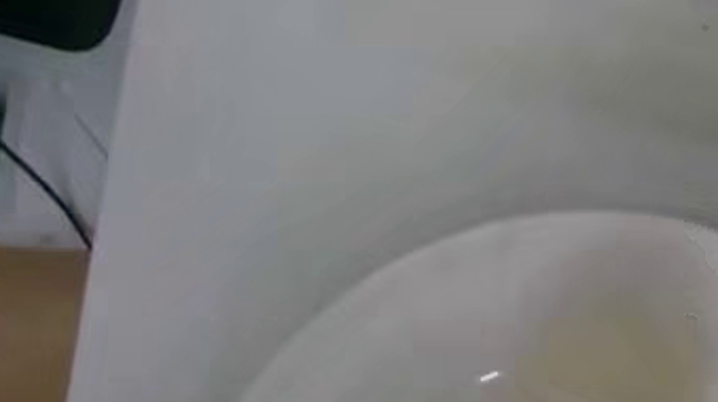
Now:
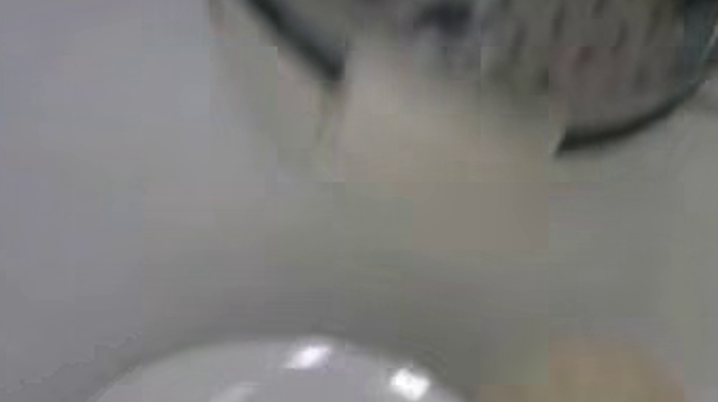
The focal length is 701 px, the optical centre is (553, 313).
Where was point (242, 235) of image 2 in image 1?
[557, 62]
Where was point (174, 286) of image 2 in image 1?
[466, 132]
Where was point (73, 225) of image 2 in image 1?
[337, 38]
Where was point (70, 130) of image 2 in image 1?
out of view
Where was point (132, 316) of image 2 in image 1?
[410, 172]
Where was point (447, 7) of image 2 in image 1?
out of view
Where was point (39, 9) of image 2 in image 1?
out of view
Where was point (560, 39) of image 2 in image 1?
out of view
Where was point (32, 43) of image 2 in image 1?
out of view
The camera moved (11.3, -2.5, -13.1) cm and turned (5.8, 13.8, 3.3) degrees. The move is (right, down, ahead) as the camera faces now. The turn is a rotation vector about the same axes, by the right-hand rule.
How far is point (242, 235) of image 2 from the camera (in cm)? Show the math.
In image 1: (557, 62)
Lens distortion: small
Without the rotation = (557, 62) rotated by (-5.8, -13.8, -3.3) degrees = (375, 139)
Shift in x = 375 - 242 = 133 px
Pixels from centre = 375 - 553 = -178 px
Depth = (focal length × move right - pixels from centre × move ahead) / shift = (701 × 11.3 - (-178) × (-13.1)) / 133 = (7921.3 - 2331.8) / 133 = 5589.5 / 133 = 42.0 cm
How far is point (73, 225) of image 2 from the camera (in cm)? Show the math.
In image 1: (337, 38)
Lens distortion: too large to triangulate
Estimated depth ≈ 38.1 cm
